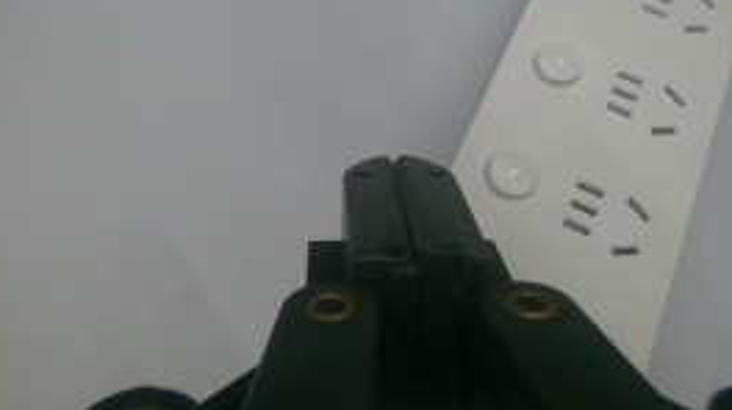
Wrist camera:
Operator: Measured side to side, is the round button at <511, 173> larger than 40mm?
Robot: nope
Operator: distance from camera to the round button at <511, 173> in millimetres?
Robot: 169mm
